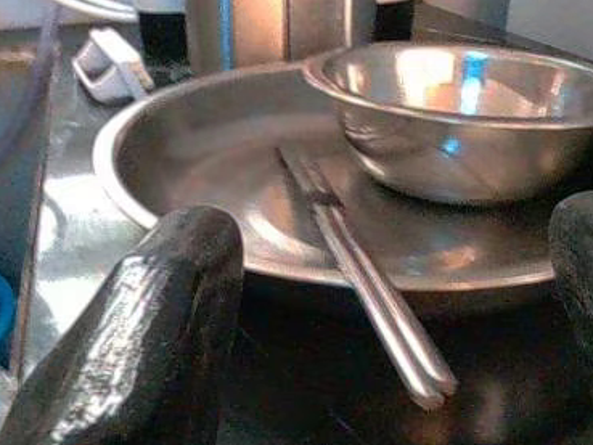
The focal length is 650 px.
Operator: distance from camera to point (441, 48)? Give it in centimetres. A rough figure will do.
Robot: Approx. 28 centimetres.
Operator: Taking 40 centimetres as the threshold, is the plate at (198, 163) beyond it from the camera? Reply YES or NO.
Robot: NO.
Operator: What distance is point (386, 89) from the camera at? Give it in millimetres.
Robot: Approx. 275 millimetres.
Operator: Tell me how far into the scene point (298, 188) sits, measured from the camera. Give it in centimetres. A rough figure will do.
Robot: Approx. 25 centimetres.
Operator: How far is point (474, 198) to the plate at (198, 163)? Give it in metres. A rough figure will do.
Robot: Approx. 0.11 metres.
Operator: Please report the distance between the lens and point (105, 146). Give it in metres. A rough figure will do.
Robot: Approx. 0.20 metres.
